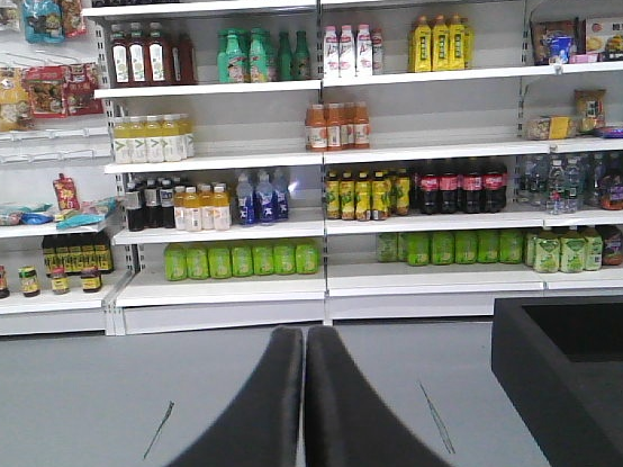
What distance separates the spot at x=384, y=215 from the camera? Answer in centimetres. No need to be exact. 239 centimetres
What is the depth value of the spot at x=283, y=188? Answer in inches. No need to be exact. 96 inches
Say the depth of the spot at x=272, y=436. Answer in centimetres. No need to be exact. 8 centimetres
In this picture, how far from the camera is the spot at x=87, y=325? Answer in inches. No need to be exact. 93 inches
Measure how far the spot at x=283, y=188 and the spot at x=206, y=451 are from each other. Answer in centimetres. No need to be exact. 239 centimetres
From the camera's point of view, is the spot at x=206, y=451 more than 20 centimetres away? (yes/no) no
